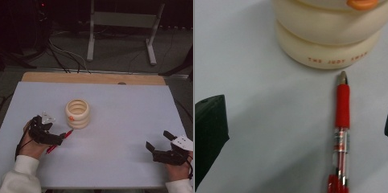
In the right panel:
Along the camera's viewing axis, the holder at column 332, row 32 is 123mm out.
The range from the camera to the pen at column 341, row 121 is 141mm.
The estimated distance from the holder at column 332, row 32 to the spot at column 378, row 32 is 56mm.
